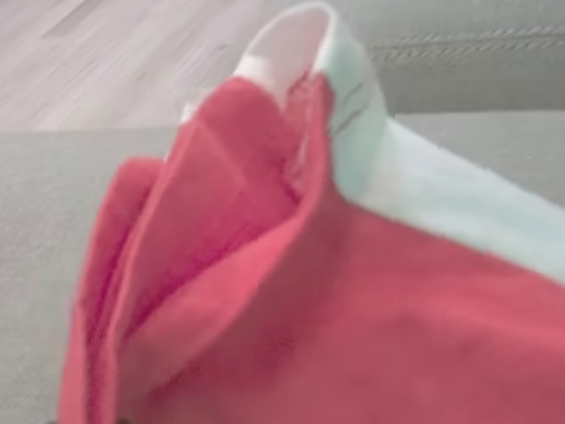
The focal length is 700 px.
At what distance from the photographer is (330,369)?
0.152 metres

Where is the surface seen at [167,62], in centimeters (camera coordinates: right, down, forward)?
(-23.2, -29.8, 150.9)

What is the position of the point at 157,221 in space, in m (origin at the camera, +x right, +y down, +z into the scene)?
(-0.021, 0.001, 0.122)

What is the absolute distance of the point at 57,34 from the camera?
181.2cm

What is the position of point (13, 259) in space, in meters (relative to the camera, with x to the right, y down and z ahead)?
(-0.119, 0.018, 0.309)

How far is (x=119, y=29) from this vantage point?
5.690ft

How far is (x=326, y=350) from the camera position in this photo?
154 millimetres

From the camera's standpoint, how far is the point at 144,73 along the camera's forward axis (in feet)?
4.877

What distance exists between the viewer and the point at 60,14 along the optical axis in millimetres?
1938

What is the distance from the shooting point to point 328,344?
0.154 m

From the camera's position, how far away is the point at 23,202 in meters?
0.361

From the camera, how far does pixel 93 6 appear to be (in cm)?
192.2
